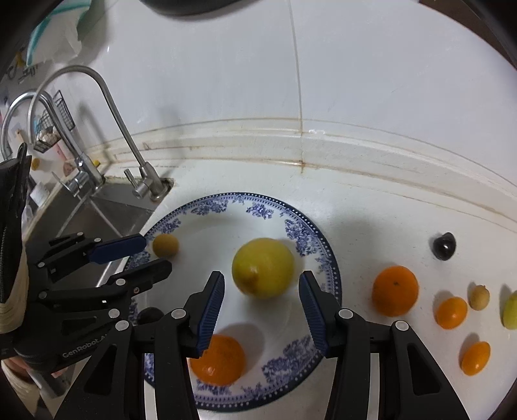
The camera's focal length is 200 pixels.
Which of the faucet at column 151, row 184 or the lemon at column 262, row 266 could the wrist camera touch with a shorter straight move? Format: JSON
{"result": "the lemon"}
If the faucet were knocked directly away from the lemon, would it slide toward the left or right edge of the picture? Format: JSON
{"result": "left"}
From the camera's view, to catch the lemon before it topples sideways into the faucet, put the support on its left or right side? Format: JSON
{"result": "left"}
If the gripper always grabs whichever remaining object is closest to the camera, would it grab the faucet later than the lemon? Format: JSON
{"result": "yes"}
